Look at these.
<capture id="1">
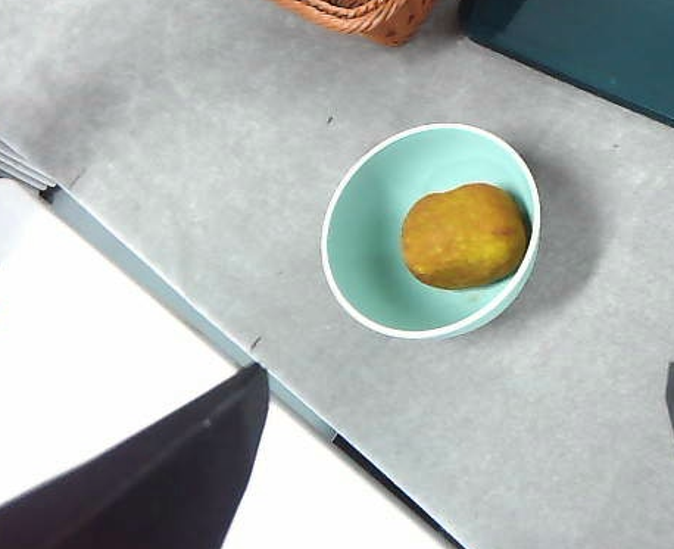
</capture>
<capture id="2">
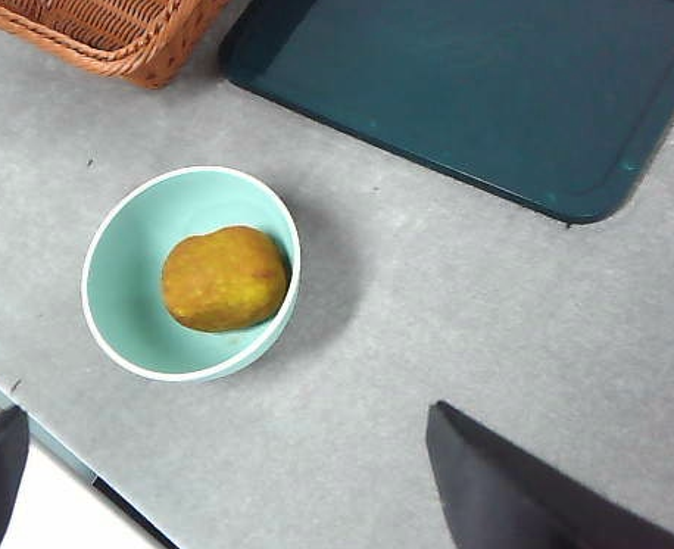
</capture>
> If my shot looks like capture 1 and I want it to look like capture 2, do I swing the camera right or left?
Right
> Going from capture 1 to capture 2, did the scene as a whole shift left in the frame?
Yes
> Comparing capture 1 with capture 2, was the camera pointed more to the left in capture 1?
Yes
